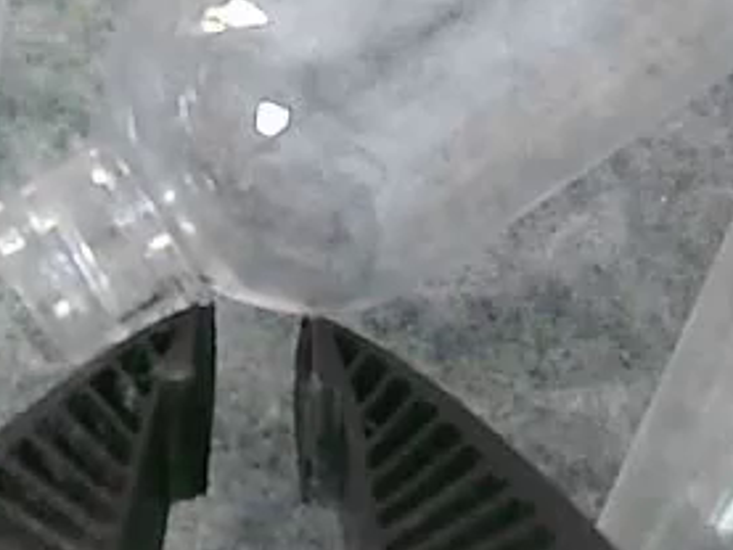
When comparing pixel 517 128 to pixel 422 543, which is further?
pixel 517 128

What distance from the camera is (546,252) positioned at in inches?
5.74

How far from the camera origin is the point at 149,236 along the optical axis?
14.0 cm

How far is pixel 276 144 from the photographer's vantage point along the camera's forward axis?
139 millimetres

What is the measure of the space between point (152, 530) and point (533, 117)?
0.223ft

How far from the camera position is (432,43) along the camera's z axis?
144mm

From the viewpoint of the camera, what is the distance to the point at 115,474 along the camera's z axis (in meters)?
0.105

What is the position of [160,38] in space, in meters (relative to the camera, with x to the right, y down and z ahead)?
(-0.024, -0.028, 0.139)

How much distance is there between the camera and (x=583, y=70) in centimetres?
14.6

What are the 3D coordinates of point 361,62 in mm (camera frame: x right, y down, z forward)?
(-1, -25, 141)

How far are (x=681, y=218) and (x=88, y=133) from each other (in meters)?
0.073

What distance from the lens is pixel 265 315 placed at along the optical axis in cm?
14.2

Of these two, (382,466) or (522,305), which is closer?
(382,466)

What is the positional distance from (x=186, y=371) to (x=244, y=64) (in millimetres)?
40

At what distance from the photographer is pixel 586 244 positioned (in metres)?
0.146

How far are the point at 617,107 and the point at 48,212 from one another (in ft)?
0.229

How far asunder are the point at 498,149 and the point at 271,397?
1.59 inches

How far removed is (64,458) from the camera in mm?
106

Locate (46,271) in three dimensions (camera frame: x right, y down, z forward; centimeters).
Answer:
(-3.7, 0.0, 13.8)

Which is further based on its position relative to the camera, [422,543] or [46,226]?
[46,226]
